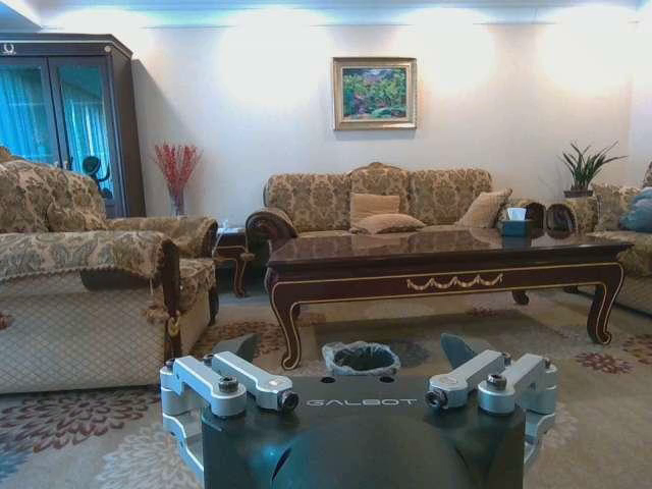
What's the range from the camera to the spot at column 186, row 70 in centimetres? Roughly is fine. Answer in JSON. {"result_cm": 365}
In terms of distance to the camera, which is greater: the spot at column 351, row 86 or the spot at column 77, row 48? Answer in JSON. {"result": "spot at column 351, row 86"}
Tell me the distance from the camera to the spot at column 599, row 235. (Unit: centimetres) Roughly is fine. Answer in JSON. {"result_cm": 257}
